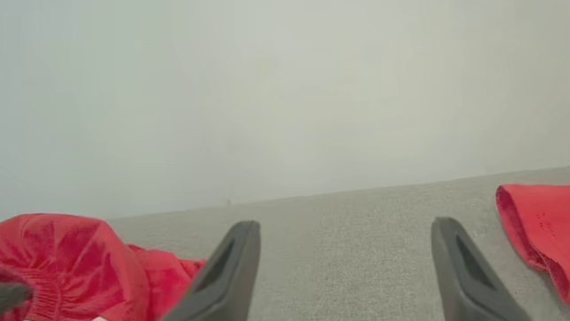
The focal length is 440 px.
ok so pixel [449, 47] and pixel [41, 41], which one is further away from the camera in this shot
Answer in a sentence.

It's pixel [41, 41].

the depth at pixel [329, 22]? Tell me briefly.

Roughly 0.558 m.

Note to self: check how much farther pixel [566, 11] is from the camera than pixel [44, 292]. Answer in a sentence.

My estimate is 0.196 m.

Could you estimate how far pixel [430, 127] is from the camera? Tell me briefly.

Looks like 0.594 m.

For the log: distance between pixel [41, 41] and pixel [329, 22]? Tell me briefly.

About 0.398 m.

